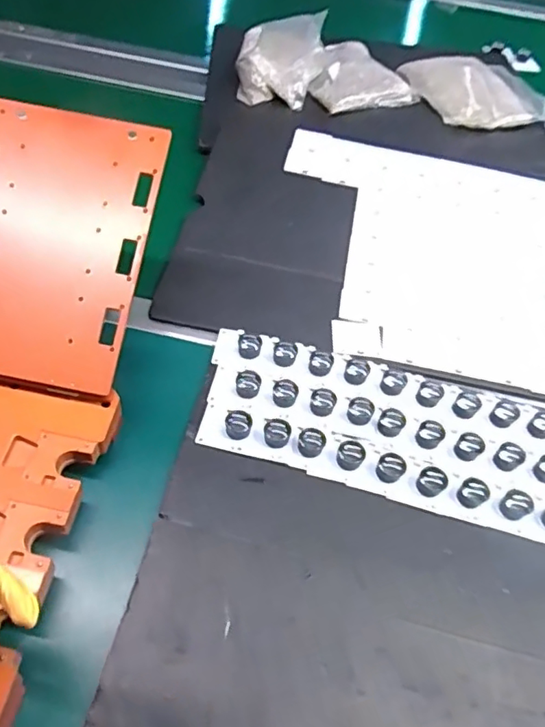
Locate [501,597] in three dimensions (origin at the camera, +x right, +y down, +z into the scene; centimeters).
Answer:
(17.0, 17.7, 41.0)

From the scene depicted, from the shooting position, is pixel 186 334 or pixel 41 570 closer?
pixel 41 570

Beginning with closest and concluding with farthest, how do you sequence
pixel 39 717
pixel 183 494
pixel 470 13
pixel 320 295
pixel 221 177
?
pixel 39 717, pixel 183 494, pixel 320 295, pixel 221 177, pixel 470 13

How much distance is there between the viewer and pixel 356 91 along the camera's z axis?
2.755 feet

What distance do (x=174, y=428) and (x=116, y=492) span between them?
74mm

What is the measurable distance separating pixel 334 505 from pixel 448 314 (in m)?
0.264

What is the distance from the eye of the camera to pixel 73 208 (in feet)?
1.506

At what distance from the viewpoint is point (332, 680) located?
34.5 cm

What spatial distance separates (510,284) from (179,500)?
0.446 meters

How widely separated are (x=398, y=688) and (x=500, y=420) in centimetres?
25.6

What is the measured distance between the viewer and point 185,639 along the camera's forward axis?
35.4 centimetres

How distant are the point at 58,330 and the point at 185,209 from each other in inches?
11.86

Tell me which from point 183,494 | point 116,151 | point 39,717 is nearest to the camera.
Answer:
point 39,717

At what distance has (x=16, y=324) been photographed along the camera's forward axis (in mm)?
429

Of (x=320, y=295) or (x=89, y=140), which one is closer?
(x=89, y=140)

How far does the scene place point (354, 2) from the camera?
1.240 m

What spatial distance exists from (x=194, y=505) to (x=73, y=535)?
95 millimetres

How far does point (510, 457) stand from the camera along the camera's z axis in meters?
0.476

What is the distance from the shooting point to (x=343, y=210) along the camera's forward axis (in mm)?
690

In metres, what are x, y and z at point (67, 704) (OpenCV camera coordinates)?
(-0.132, 0.221, 0.319)

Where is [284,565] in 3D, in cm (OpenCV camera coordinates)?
(0.8, 15.4, 39.9)

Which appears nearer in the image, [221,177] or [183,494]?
[183,494]

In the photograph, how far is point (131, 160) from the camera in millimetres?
471
